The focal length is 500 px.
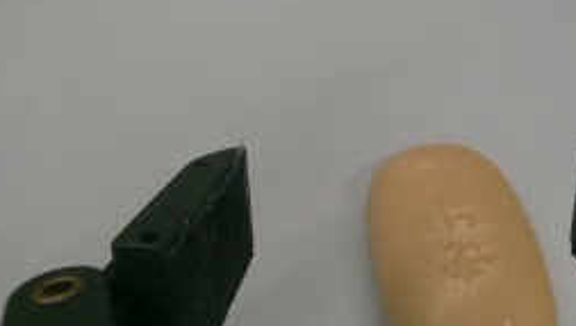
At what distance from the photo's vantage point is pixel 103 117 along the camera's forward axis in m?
0.245

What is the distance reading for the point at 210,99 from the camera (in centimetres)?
24.2

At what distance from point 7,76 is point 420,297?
0.233 m

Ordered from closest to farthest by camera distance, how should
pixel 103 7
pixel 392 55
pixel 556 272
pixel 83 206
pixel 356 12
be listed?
1. pixel 556 272
2. pixel 83 206
3. pixel 392 55
4. pixel 356 12
5. pixel 103 7

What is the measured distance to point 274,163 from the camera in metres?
0.216

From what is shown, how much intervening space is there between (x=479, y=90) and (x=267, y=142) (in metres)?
0.101

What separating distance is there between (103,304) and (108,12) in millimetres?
257

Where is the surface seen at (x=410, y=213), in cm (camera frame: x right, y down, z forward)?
(4.2, 1.7, 16.6)

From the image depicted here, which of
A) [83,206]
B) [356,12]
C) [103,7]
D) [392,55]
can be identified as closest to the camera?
[83,206]

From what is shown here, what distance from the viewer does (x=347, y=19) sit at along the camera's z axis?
0.261 m

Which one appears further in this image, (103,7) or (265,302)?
(103,7)

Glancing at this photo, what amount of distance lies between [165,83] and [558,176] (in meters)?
0.187

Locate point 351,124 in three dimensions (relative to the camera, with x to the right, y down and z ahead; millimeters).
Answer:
(29, -18, 221)

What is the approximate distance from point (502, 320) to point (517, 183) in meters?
0.070

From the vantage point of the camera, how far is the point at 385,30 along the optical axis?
25.2cm

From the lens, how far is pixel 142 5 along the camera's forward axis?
29.0 cm

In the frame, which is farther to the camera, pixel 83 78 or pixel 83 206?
pixel 83 78

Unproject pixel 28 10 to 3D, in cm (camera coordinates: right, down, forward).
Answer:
(-14.4, -8.6, 30.0)

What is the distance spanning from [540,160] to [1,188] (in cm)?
23.0

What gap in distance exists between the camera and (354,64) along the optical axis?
9.51 inches

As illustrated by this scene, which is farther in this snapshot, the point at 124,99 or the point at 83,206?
the point at 124,99

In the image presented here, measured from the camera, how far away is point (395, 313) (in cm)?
15.4

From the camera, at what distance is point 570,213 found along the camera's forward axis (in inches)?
7.11
